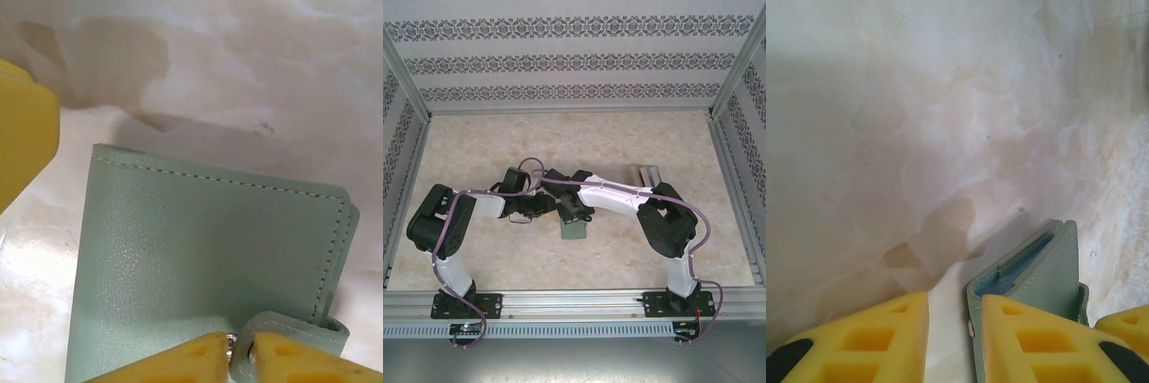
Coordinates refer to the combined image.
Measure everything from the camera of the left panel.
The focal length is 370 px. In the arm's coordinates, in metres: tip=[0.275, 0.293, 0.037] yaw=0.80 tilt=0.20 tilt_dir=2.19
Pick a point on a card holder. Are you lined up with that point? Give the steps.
Card holder: at (203, 263)
Where the gripper would land: (240, 327)
Gap right in the picture ≈ -0.010 m
Gap up in the picture ≈ 0.019 m
Picture right, in the arm's axes = (cos(yaw), sin(yaw)) = (cos(0.80), sin(0.80)) = (0.697, 0.717)
Picture up, in the arm's axes = (-sin(yaw), cos(yaw)) = (-0.717, 0.697)
Move = gap right × picture right + gap up × picture up = -0.010 × (0.697, 0.717) + 0.019 × (-0.717, 0.697) = (-0.021, 0.006) m
Goal = tip + move = (0.275, 0.293) + (-0.021, 0.006) = (0.254, 0.299) m
Distance to move = √((-0.021)² + 0.006²) = 0.022 m
Lined up (within 0.02 m)? 0.022 ≥ 0.02, so no
